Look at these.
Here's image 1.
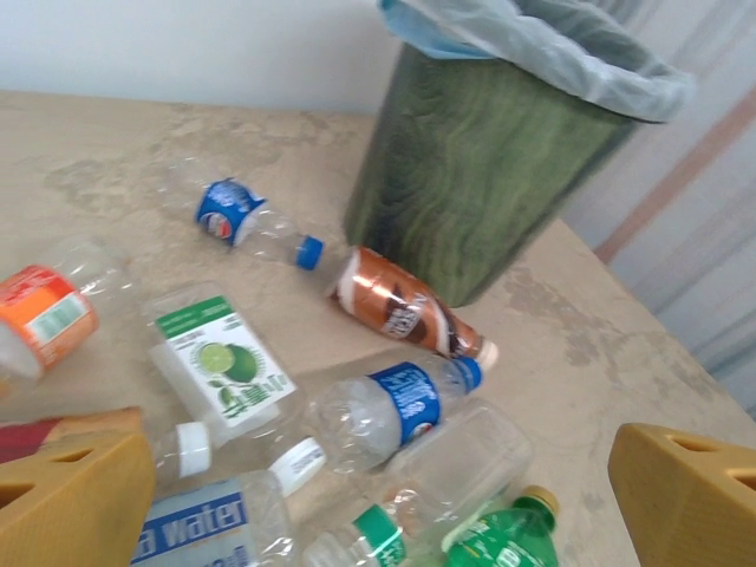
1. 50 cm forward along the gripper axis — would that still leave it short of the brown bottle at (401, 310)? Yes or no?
no
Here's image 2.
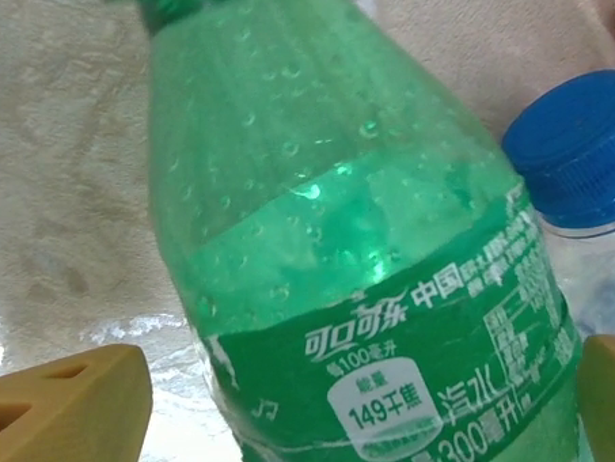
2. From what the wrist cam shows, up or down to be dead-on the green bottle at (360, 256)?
up
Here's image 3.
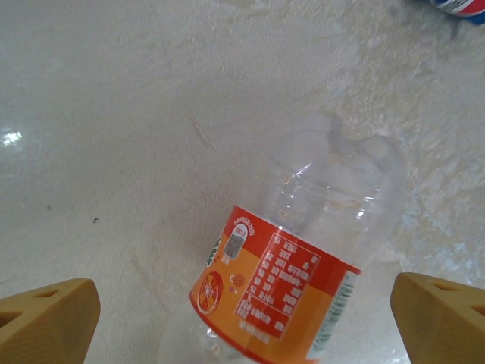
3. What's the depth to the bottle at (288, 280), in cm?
9.5 cm
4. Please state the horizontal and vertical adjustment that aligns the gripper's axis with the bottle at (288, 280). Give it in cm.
1.5 cm right, 0.1 cm up
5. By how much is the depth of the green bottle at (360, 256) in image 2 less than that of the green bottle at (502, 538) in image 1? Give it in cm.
24.1 cm
